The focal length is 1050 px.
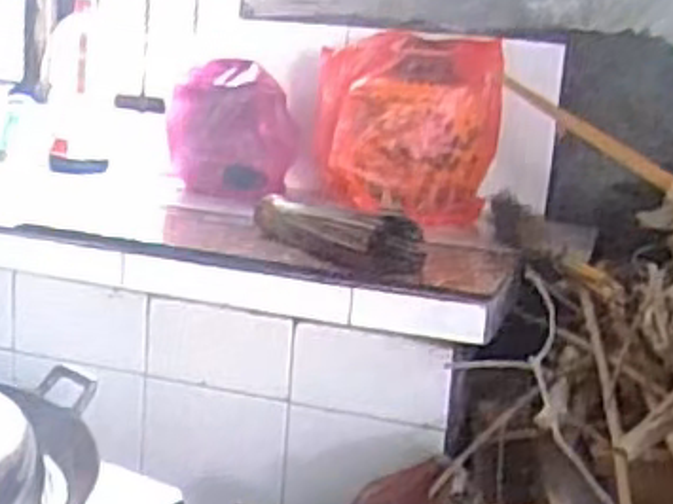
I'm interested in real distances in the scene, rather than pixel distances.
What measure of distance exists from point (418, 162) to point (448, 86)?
12.1 cm

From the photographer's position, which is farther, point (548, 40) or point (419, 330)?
point (548, 40)

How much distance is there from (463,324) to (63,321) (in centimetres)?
54.8

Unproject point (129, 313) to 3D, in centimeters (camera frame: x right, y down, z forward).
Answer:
(-26.9, 8.0, 137.0)

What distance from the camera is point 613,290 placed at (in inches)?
47.62

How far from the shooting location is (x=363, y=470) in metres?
1.31

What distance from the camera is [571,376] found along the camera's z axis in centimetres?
124.8

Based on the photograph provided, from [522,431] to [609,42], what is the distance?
0.75m

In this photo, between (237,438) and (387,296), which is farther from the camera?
(237,438)

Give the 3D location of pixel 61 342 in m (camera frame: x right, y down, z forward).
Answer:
(-0.367, 0.120, 1.408)

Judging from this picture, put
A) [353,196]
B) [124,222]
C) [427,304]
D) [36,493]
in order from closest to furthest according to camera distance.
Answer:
1. [36,493]
2. [427,304]
3. [353,196]
4. [124,222]

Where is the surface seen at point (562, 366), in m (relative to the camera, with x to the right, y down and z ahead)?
(0.269, 0.137, 1.260)

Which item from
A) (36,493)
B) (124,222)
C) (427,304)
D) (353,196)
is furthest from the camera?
(124,222)

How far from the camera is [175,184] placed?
178.4cm

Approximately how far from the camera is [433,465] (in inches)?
45.49

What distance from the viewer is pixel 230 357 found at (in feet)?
4.42

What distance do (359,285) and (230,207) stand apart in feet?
1.84

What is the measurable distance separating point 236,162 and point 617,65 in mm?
620

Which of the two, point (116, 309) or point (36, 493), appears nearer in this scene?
point (36, 493)

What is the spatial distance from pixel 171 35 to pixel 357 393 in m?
0.95

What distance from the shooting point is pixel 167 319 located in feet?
4.45

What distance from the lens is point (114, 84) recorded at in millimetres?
1855

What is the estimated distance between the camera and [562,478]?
1124 mm
